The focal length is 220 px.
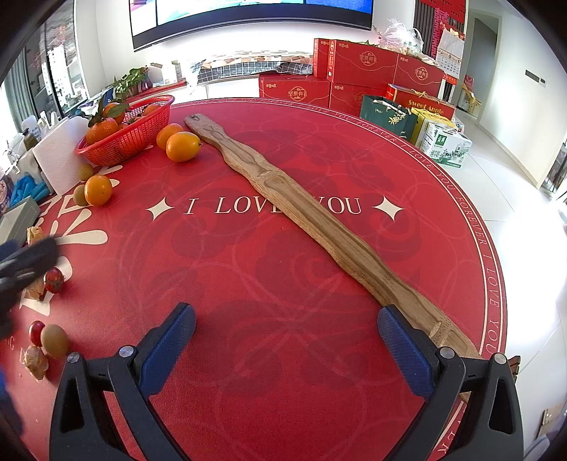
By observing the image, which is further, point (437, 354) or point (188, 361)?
point (188, 361)

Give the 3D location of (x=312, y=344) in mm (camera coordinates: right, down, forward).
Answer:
(14, 53, 105)

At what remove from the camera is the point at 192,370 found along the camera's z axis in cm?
9.4

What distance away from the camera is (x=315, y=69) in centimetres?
108.8

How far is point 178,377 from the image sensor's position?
0.299 ft

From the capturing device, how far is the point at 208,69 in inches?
40.65

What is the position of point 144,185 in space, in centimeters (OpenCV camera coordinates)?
(-14.6, -5.9, 18.8)

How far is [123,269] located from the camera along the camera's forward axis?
0.425 feet

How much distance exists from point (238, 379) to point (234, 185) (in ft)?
0.484

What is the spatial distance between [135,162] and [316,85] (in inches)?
48.06

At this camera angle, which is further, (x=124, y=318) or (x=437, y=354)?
(x=124, y=318)

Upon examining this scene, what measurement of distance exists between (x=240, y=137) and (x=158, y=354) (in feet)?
0.790

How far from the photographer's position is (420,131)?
972 mm

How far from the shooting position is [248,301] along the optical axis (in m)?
0.120

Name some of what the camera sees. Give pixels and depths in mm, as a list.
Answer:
- long wooden board [319, 220]: 145 mm
- red tabletop [284, 284]: 126 mm

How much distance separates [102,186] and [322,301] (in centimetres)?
22.7

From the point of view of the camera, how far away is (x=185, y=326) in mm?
95

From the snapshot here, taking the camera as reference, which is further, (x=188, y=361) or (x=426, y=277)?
(x=426, y=277)
